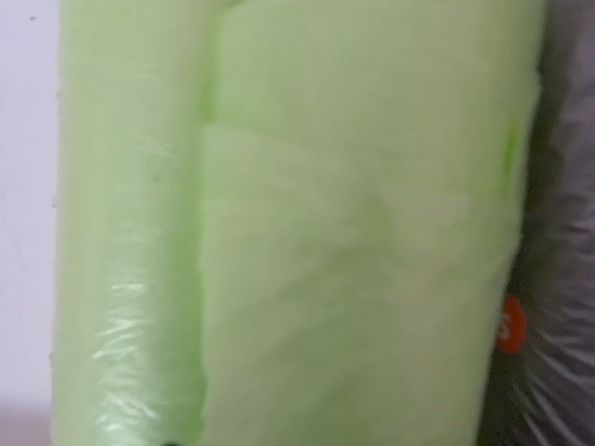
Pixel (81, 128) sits 9.3 cm from the camera.
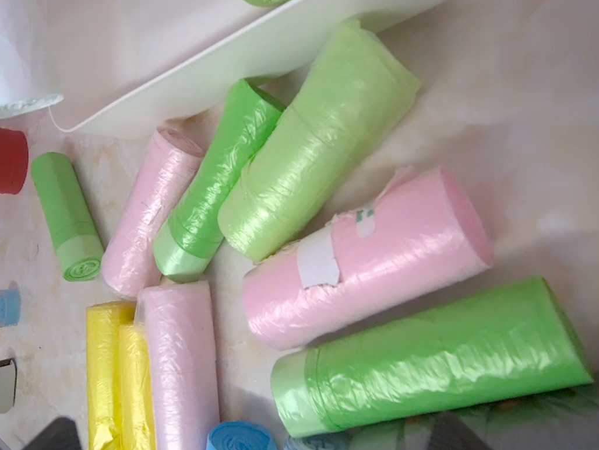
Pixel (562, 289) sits 19.8 cm from the camera.
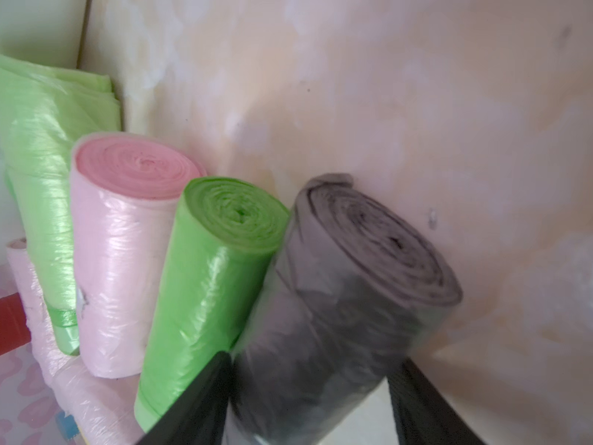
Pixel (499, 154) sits 6.5 cm from the camera.
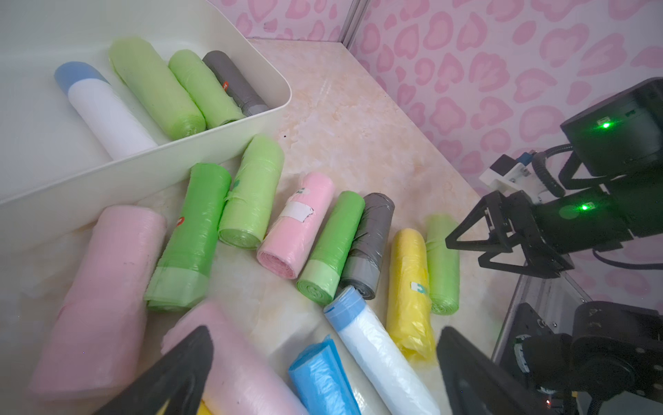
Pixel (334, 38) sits 68.8 cm from the camera.
